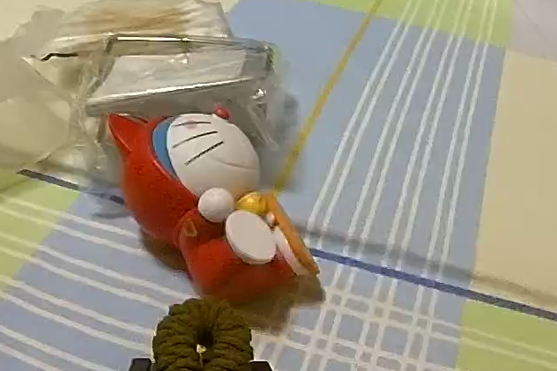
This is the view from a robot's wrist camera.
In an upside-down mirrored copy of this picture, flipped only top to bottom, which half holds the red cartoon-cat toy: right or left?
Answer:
left
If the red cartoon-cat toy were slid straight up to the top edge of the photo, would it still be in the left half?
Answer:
yes
